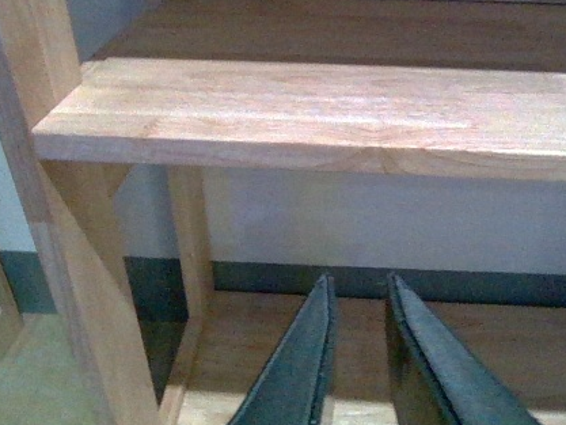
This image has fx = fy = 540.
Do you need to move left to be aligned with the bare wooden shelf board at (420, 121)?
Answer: No
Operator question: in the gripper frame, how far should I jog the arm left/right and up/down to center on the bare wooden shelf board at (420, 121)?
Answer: 0.050 m to the right, 0.052 m down
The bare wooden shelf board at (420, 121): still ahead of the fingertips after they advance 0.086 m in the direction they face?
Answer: Yes
